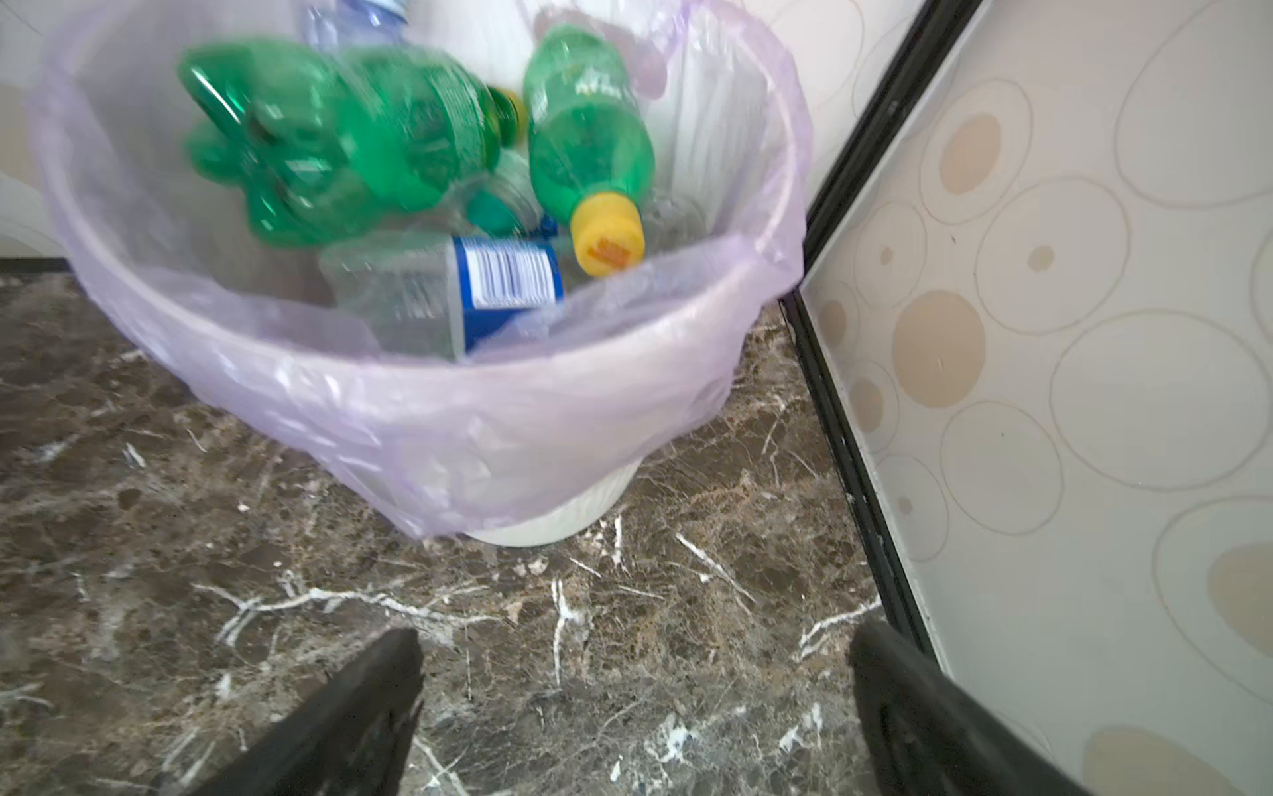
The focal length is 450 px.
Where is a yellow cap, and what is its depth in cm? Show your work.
Position in the image: (607, 233)
Endpoints: (574, 241), (642, 225)
Apparent size = sqrt((642 - 574)^2 + (241 - 225)^2) = 70 px
Physical size: about 2.9 cm
Distance from the camera = focal length * physical size / apparent size = 450 * 2.9 / 70 = 18.6 cm
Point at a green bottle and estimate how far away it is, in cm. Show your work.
Position in the image: (590, 139)
Endpoints: (530, 154), (651, 143)
Apparent size = sqrt((651 - 530)^2 + (154 - 143)^2) = 121 px
Physical size: about 5.8 cm
Distance from the camera = focal length * physical size / apparent size = 450 * 5.8 / 121 = 21.6 cm
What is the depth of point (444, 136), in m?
0.174
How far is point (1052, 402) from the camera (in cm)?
32.9
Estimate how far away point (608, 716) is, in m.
0.334
